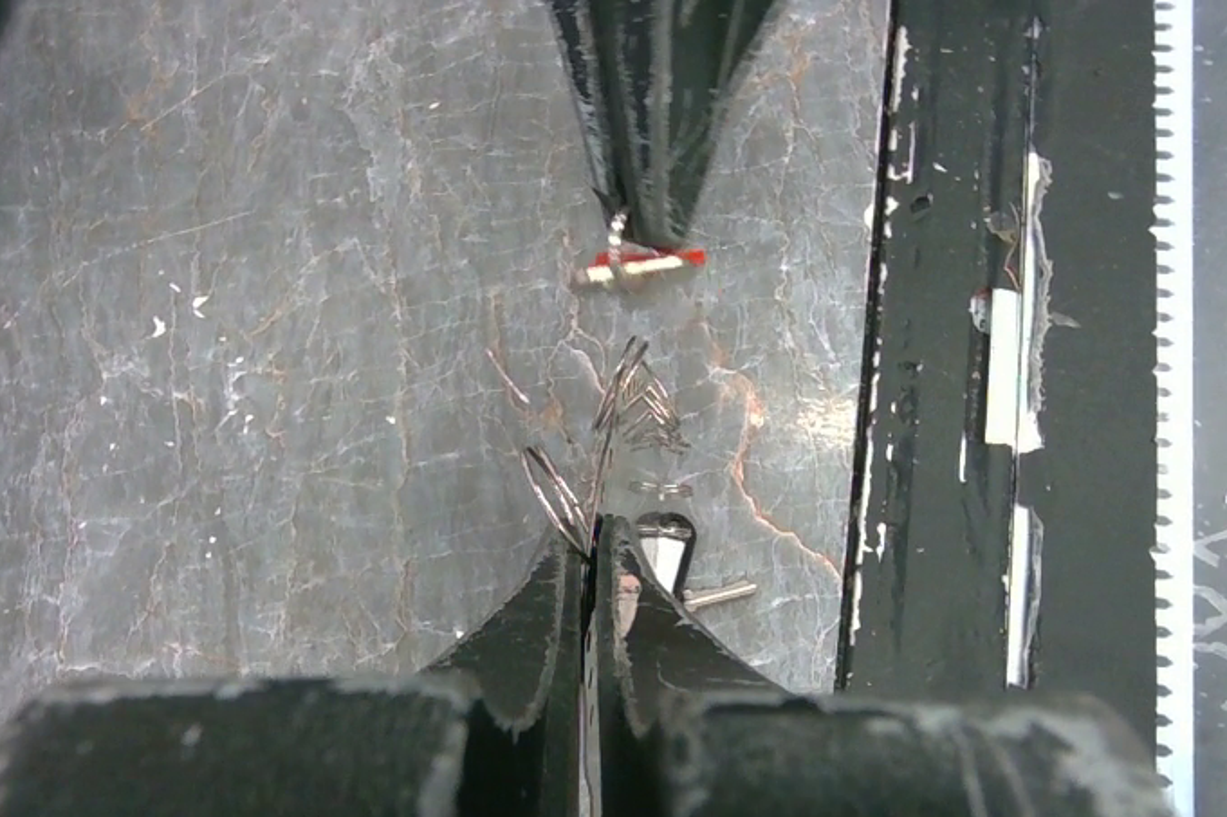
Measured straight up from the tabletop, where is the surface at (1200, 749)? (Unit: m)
roughly 0.000 m
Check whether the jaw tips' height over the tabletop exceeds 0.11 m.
yes
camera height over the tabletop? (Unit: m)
roughly 0.339 m
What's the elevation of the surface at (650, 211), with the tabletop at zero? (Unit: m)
roughly 0.219 m
